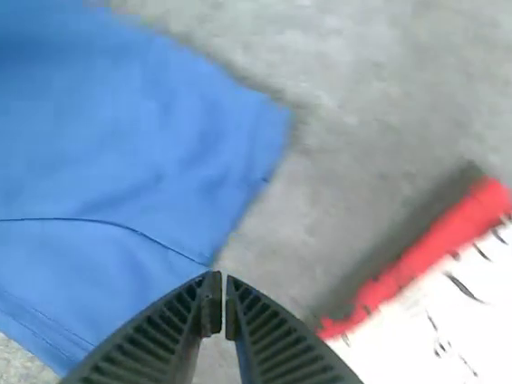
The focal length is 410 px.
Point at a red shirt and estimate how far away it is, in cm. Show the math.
Position in the image: (446, 239)
Opposite edges: (322, 324), (507, 188)
Apparent span = √((507 − 322)² + (324 − 188)²) = 230 px
Physical span ≈ 14.3 cm
Distance from the camera = focal length × physical span / apparent span = 410 × 14.3 / 230 = 25.5 cm
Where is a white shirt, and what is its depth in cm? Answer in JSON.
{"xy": [459, 354], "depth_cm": 24.7}
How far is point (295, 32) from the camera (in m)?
0.251
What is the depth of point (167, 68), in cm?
24.3
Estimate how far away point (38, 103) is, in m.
0.236
